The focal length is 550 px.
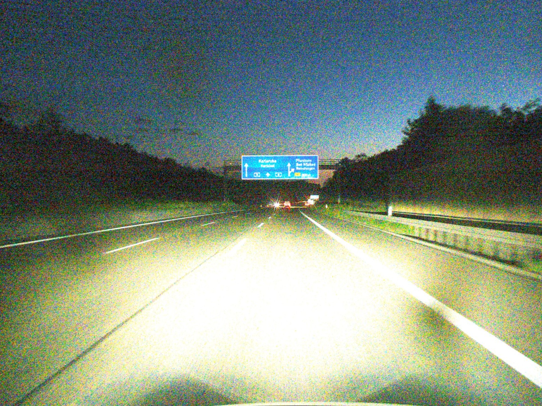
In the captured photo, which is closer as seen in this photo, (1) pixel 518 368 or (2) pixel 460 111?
(1) pixel 518 368

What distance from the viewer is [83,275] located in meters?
11.4

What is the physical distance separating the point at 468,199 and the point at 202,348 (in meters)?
19.6

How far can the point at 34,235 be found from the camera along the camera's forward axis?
71.3ft

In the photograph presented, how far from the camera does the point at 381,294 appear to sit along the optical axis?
363 inches

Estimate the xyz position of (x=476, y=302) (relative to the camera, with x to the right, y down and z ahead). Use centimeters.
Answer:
(323, 150, 848)

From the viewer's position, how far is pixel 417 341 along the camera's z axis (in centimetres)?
606

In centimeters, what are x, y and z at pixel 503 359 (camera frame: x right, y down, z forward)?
(231, 149, 536)

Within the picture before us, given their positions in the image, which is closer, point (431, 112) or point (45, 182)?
point (431, 112)

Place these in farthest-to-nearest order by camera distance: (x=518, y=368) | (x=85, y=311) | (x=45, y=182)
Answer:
(x=45, y=182), (x=85, y=311), (x=518, y=368)

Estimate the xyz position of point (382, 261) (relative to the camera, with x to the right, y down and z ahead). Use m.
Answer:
(2.99, 1.49, 14.54)

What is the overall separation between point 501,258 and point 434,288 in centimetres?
737

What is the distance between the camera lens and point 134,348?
5.76 metres

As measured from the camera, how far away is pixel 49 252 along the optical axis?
16.0m

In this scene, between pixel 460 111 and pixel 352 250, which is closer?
pixel 352 250

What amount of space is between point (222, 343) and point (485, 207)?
1757 cm

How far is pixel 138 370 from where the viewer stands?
5060mm

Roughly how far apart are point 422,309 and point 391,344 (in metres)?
2.14

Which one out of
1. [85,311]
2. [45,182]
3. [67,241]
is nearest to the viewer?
[85,311]

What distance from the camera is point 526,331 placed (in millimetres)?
6576

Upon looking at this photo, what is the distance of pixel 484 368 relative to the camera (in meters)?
5.20

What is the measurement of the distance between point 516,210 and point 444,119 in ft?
95.4

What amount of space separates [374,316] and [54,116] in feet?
265
